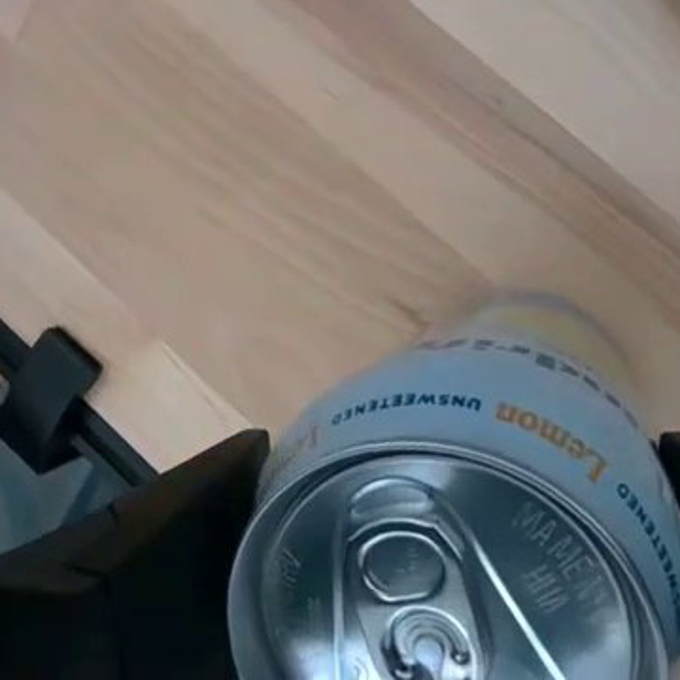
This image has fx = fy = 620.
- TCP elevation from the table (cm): 6.7
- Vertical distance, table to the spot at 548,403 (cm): 9.1
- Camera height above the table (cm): 16.9
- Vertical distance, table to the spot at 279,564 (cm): 10.5
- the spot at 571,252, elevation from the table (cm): 0.0
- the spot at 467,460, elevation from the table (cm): 10.2
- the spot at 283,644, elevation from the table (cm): 10.4
